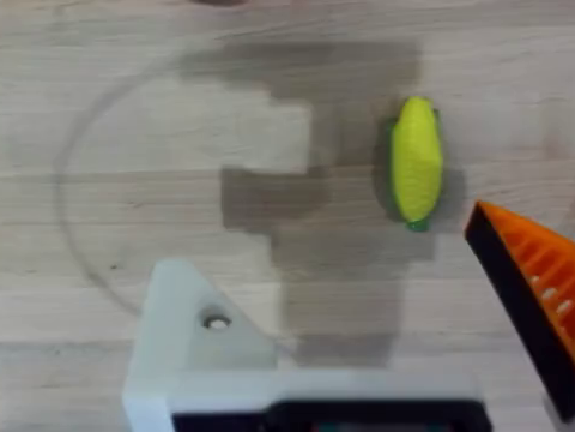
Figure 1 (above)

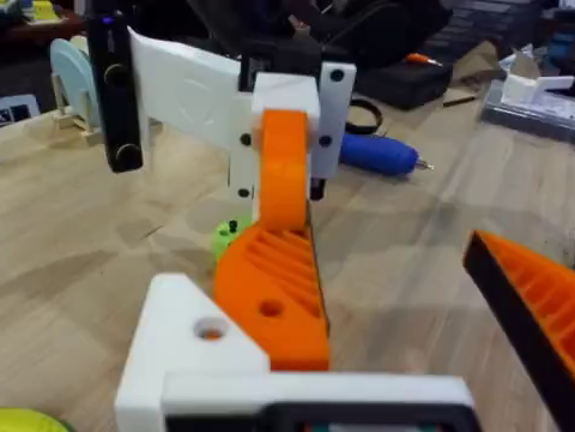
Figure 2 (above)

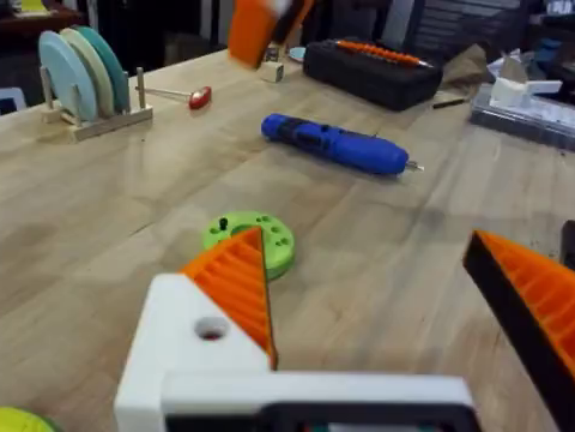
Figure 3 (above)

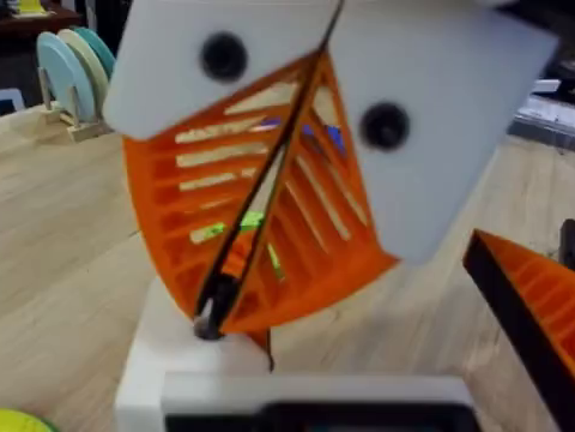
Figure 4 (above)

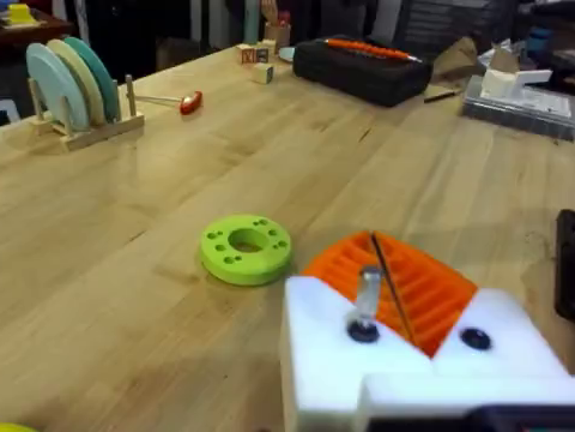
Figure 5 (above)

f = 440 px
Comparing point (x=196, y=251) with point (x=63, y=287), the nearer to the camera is point (x=63, y=287).
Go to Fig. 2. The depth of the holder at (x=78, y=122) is 60.1 centimeters.
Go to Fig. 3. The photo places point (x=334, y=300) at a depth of 39.6 centimeters.
